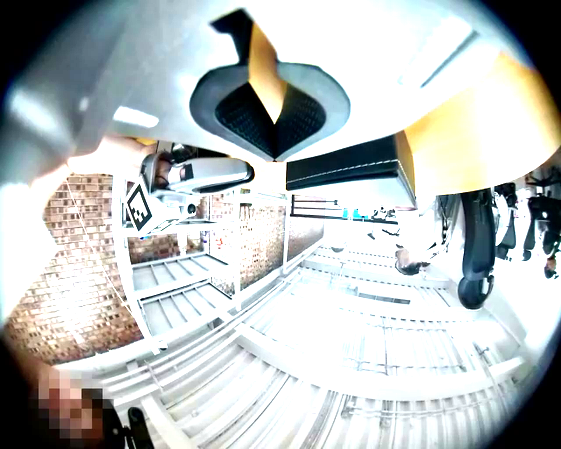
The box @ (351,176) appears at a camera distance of 14 centimetres.
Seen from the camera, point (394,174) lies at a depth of 10 centimetres.
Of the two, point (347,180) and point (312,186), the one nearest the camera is point (347,180).
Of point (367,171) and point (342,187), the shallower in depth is point (367,171).
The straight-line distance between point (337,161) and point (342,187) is 4 centimetres.
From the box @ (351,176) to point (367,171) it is 2 centimetres.
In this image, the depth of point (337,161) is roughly 15 centimetres.
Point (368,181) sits 13 centimetres from the camera.
